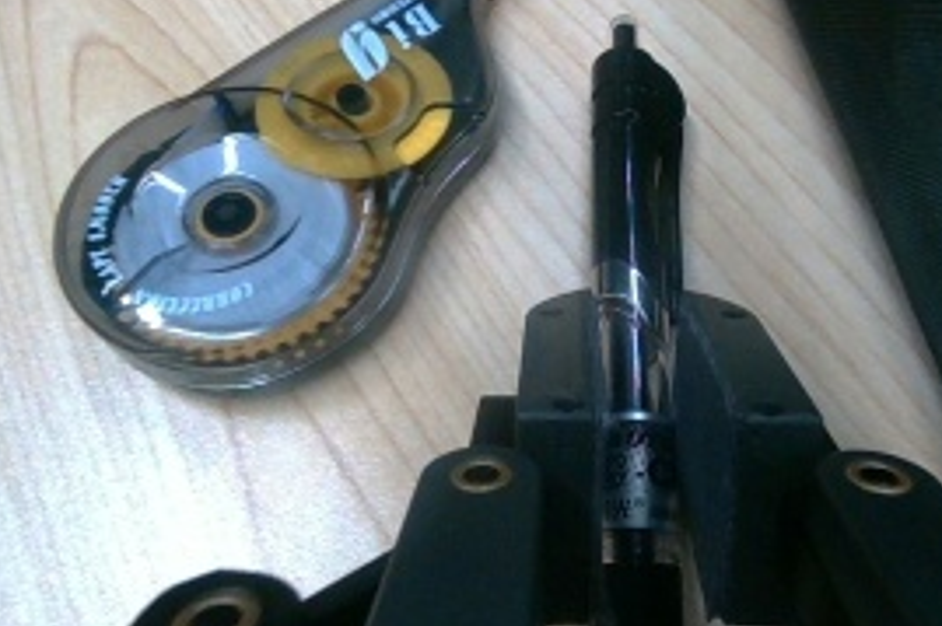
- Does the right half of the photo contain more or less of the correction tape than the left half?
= less
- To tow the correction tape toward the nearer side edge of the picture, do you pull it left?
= yes
